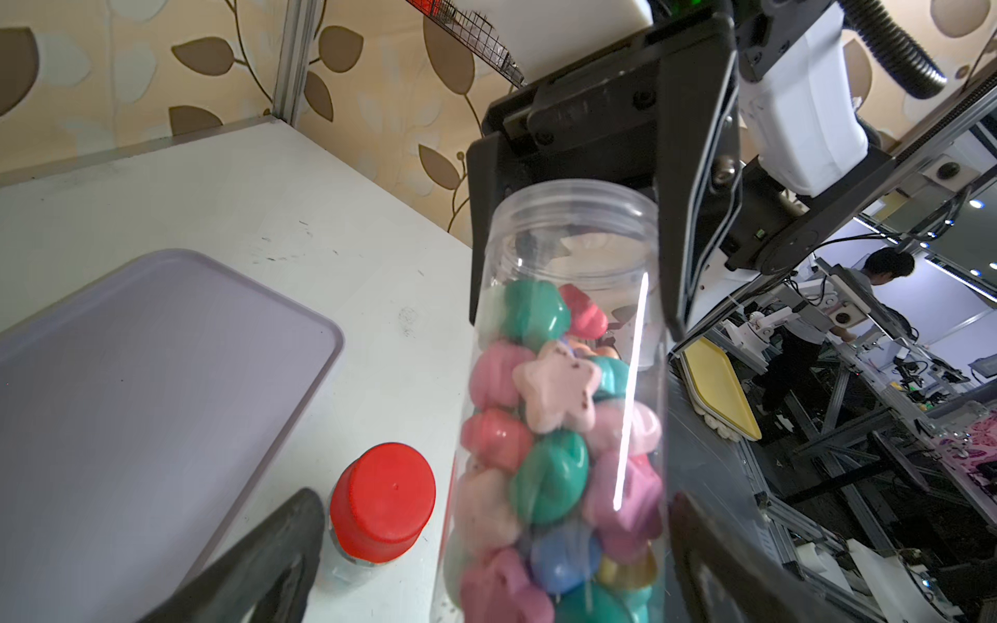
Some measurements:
Input: Relative to the gripper, is the purple tray seen at (136, 377) on the left?
Output: yes
Input: tcp to the purple tray seen at (136, 377) along the approach axis, how far
Round it.
Output: 19cm
